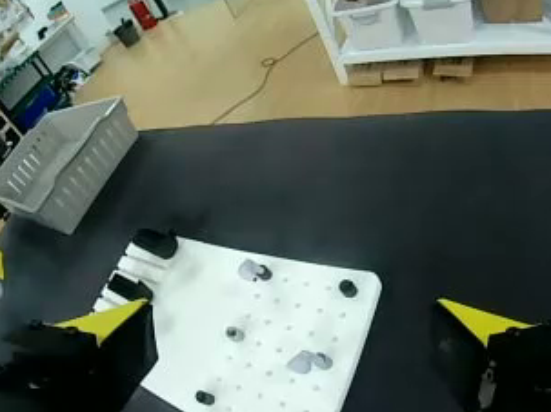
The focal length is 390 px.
Comparing the spot at (373, 267) with the spot at (306, 9), the object at greater depth is the spot at (306, 9).
Comparing the spot at (320, 64) with the spot at (477, 267), the object at greater depth is the spot at (320, 64).
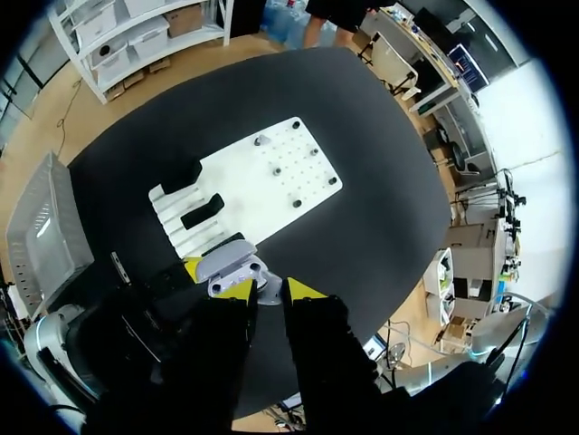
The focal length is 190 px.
Comparing the spot at (194, 122) with the spot at (419, 263), the object at greater depth is the spot at (419, 263).
